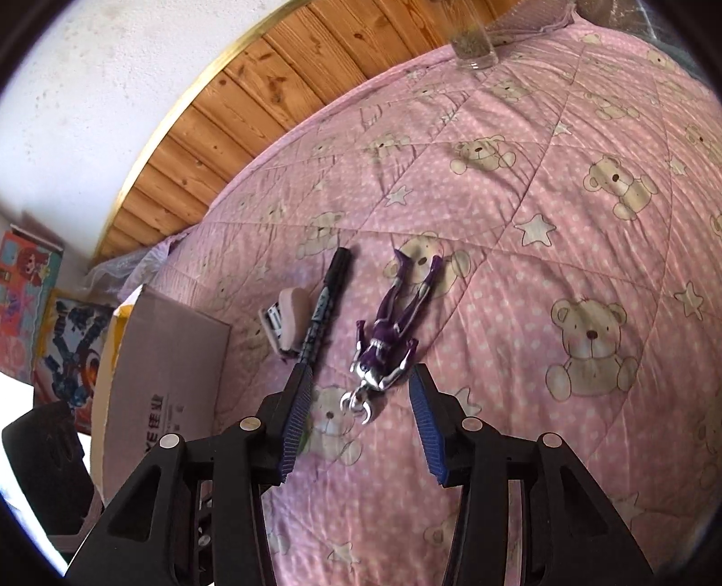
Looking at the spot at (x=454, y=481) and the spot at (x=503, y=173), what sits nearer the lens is the spot at (x=454, y=481).
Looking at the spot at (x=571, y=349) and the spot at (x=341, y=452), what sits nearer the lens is the spot at (x=571, y=349).
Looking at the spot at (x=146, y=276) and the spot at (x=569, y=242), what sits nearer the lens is the spot at (x=569, y=242).
